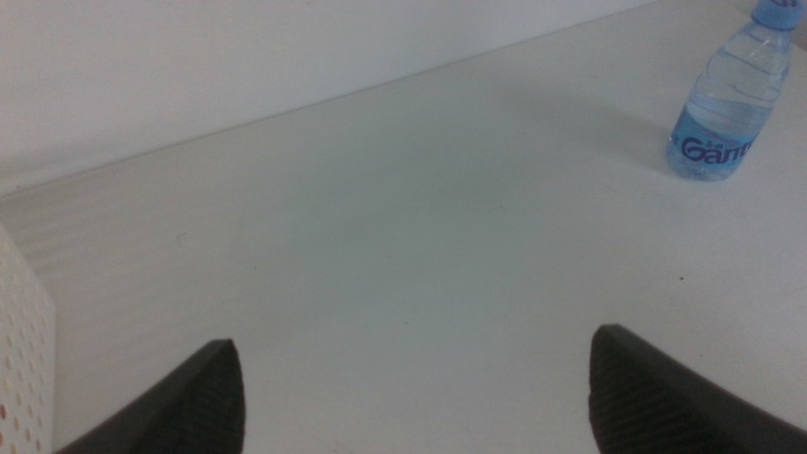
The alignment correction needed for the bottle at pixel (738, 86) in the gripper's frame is 25.8 cm right and 1.5 cm up.
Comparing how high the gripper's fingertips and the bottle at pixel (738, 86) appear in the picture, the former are lower.
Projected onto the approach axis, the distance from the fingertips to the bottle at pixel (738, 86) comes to 35.7 cm.
